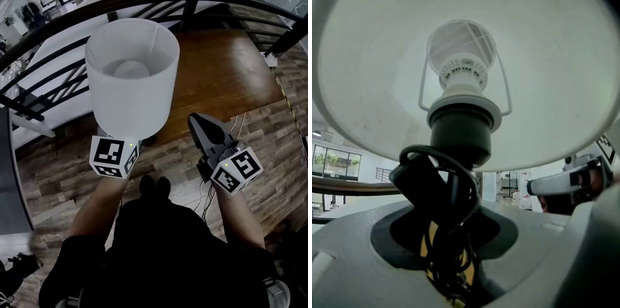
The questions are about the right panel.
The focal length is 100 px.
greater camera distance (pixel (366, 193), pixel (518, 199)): Pixel (518, 199).
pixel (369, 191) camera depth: 0.39 m.
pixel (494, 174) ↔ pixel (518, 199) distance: 1.32 m.
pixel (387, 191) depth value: 0.51 m.
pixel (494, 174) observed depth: 4.07 m.
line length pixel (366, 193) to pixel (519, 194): 3.88 m.
